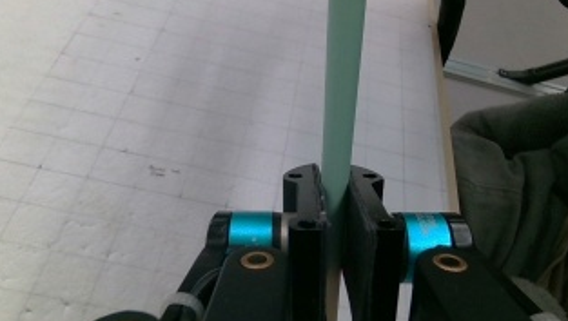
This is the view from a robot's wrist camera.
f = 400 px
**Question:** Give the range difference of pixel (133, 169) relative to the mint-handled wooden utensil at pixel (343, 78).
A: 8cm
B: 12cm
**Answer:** B

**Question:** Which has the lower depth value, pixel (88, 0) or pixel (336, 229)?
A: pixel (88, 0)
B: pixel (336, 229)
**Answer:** B

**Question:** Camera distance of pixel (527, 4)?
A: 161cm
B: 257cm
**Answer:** A

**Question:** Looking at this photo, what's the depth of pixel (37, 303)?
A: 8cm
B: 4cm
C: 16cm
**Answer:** C

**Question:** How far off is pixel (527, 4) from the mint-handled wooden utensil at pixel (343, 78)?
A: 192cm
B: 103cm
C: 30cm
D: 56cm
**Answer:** A

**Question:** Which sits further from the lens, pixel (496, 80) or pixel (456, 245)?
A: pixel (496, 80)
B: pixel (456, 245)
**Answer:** A

